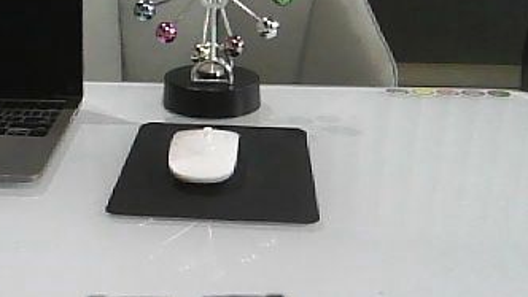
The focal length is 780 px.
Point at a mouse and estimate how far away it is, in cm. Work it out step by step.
Pixel: (201, 154)
Opposite edges: (169, 152), (235, 157)
Span in pixels = √((235 − 169)² + (157 − 152)²) = 66 px
Physical span ≈ 5.5 cm
Distance from the camera = focal length × physical span / span in pixels = 780 × 5.5 / 66 = 65.0 cm
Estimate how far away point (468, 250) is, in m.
0.529
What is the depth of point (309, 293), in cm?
48.5
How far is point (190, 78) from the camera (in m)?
0.814
